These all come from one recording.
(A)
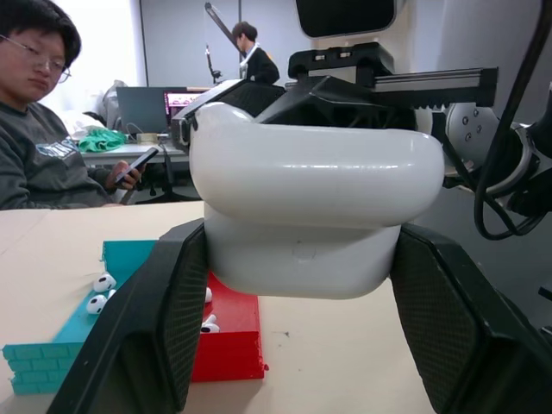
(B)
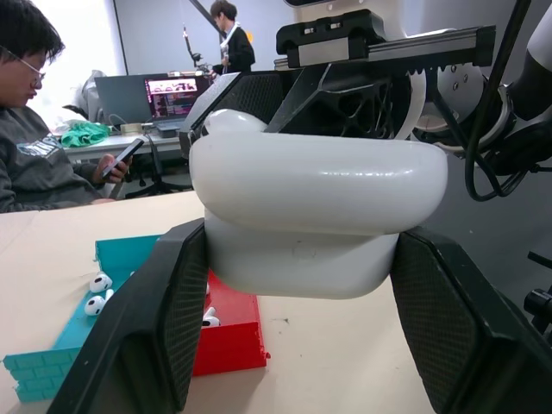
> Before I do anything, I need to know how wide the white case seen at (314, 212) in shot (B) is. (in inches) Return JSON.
{"result_in": 1.8}
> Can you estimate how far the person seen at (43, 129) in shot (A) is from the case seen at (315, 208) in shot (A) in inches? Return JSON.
{"result_in": 40.5}
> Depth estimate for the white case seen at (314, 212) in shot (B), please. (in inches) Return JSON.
{"result_in": 2.7}
